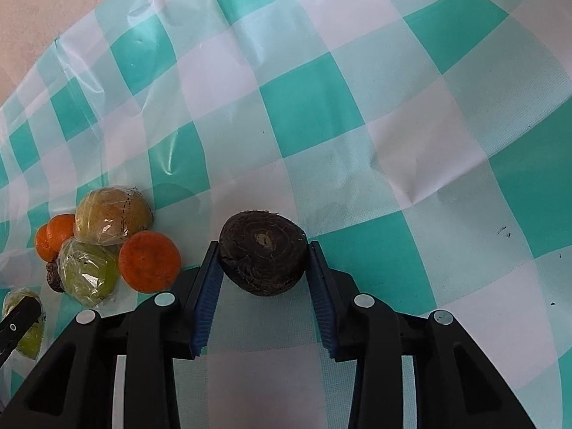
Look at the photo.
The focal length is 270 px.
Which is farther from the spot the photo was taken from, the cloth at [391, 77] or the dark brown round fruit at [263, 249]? cloth
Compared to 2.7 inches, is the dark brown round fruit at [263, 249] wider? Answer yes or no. No
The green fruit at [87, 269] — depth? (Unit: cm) 15.3
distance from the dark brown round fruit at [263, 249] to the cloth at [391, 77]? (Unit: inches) 4.9
